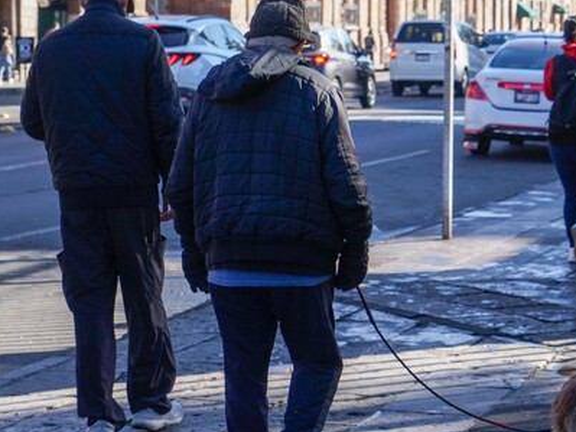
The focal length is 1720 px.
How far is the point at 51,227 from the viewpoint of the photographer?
14.4 meters

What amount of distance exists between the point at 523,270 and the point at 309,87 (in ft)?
20.8

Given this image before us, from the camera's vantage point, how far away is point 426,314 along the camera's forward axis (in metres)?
9.82

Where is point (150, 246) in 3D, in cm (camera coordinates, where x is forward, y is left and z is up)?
(674, 53, -12)

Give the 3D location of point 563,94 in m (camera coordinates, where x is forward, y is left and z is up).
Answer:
(11.71, -1.88, 0.83)

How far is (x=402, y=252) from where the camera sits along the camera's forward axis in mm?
12645

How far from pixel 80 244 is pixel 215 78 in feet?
4.43

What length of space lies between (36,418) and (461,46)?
36158mm

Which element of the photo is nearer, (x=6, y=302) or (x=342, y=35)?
(x=6, y=302)

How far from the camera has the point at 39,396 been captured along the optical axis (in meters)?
7.69

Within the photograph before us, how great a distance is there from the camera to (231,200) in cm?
548

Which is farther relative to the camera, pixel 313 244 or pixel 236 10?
pixel 236 10

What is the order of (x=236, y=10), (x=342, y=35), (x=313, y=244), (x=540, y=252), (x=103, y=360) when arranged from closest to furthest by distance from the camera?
(x=313, y=244), (x=103, y=360), (x=540, y=252), (x=342, y=35), (x=236, y=10)

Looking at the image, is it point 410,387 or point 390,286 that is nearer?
point 410,387

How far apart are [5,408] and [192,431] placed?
3.18ft

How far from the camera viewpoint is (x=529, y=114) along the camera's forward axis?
71.1 feet

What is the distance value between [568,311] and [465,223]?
498 cm

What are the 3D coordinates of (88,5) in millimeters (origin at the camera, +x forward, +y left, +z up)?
(6746, 774, 819)

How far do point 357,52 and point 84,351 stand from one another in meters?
30.4

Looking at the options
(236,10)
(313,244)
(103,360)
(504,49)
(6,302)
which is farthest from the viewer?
(236,10)

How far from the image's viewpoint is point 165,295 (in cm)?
1081

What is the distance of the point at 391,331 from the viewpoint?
929 cm

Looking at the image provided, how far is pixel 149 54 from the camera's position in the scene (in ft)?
21.7
